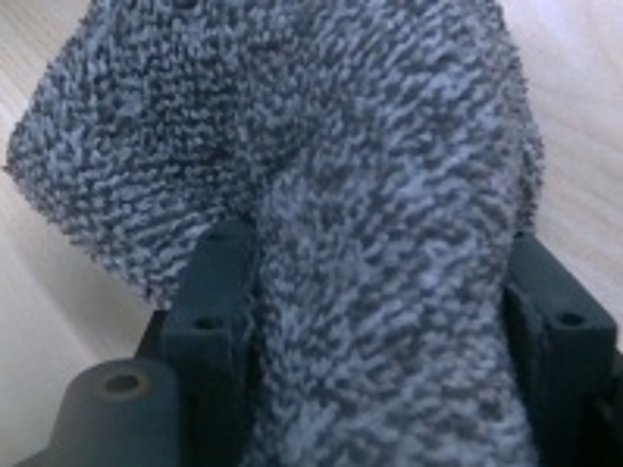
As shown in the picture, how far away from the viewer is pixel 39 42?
0.543 feet

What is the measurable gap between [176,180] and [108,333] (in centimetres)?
3.9

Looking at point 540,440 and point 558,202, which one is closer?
point 540,440

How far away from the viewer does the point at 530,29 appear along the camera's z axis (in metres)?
0.150

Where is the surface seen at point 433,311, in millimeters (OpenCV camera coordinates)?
(13, 8, 70)

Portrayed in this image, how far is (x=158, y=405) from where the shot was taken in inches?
2.51

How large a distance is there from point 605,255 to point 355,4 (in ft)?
0.222

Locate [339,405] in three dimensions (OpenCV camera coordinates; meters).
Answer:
(0.003, 0.017, 0.068)

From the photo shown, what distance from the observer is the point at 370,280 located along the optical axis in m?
0.073

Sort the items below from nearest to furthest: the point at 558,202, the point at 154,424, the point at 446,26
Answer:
the point at 154,424, the point at 446,26, the point at 558,202

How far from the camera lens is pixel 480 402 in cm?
6.6

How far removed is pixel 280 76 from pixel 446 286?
35 mm

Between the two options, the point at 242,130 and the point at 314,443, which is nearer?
the point at 314,443

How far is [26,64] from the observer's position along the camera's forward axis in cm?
16.2

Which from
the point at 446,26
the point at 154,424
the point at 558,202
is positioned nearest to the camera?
the point at 154,424

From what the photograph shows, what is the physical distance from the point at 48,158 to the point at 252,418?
0.052 m

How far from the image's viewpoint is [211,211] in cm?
9.8

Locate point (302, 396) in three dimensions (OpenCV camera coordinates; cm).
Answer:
(-0.1, 1.7, 7.0)

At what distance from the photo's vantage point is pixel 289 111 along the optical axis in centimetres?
8.6

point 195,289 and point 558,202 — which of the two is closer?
point 195,289

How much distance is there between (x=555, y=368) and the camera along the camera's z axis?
0.231 feet
